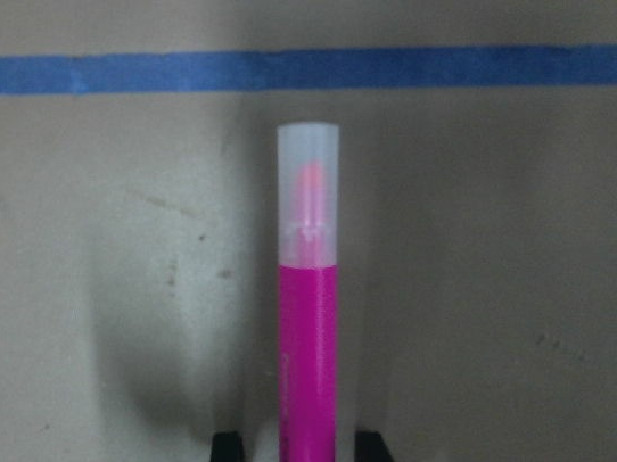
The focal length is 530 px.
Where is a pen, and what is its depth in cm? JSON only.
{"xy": [306, 145], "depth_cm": 12.6}
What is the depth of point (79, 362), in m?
0.151
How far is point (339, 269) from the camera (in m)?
0.145
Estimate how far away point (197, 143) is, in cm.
14.1
